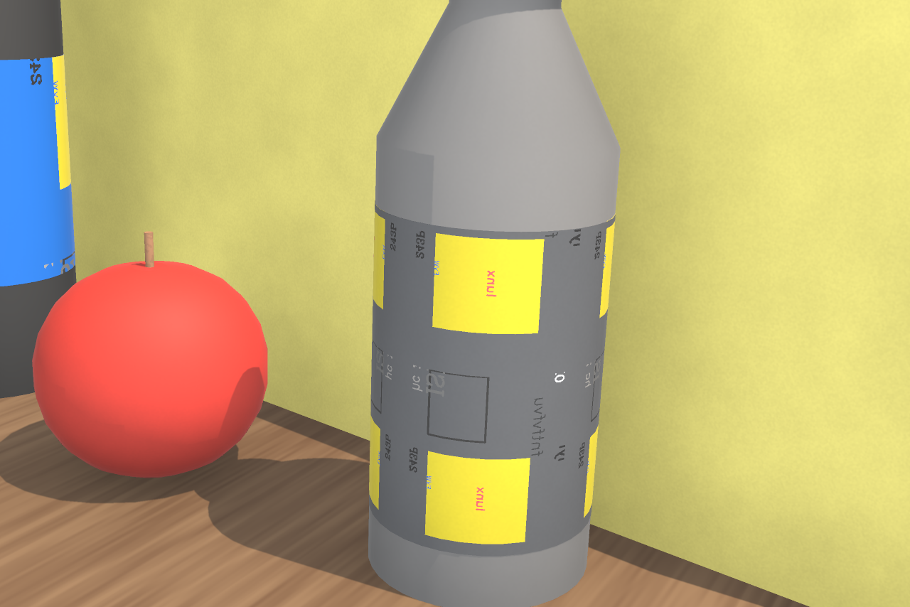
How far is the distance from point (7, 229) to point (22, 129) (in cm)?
3.4

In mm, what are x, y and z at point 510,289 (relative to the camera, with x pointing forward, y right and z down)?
(251, 12, -3)

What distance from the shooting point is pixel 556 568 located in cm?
27.8

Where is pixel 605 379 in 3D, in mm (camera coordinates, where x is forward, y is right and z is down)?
(307, 41, 21)

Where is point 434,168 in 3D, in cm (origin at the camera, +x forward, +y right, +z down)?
(24.7, -0.4, -3.0)

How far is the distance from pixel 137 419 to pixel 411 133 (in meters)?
0.12

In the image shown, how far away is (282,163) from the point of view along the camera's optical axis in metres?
0.37

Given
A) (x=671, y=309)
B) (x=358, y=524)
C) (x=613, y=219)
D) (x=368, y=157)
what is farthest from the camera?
(x=368, y=157)

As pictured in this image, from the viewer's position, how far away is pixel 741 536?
29.0 centimetres

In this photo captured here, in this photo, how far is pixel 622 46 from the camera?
11.16 inches

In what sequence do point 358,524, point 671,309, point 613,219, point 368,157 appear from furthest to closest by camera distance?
point 368,157 > point 358,524 > point 671,309 > point 613,219

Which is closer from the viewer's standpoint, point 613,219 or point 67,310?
point 613,219

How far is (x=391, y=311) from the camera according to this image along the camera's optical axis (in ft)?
0.87

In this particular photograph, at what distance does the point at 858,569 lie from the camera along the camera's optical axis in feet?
0.89

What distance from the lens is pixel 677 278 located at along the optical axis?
0.29 metres

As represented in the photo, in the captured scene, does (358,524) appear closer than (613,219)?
No

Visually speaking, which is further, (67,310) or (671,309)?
(67,310)

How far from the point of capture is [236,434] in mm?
329

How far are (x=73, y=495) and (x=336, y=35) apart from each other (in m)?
0.16

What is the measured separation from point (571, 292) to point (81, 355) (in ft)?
0.45

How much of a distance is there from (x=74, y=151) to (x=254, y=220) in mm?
105

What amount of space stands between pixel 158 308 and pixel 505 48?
0.13 m

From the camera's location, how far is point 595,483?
0.32 meters
